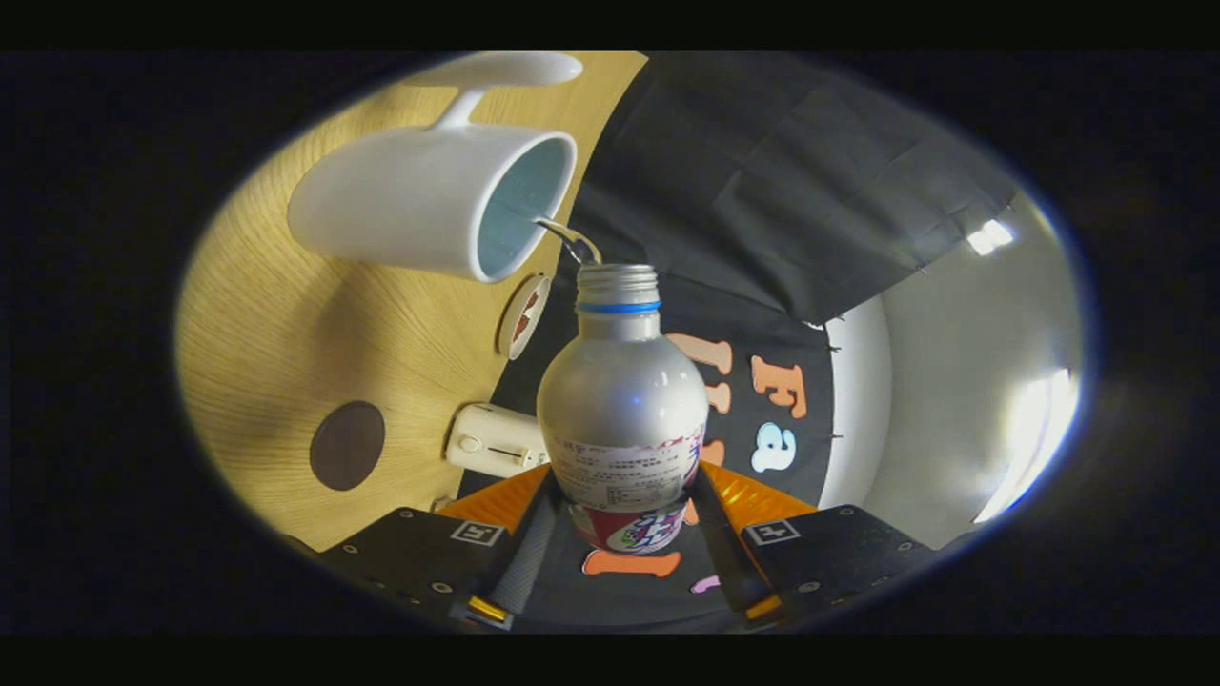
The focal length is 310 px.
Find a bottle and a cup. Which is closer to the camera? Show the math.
Bottle: pixel (620, 392), depth ≈ 9.3 cm
Cup: pixel (425, 198), depth ≈ 6.1 cm
Depths: 6.1 < 9.3
Closer to the camera: cup
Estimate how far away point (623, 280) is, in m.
0.095
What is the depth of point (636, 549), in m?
0.123
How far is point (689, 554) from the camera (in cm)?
71.4
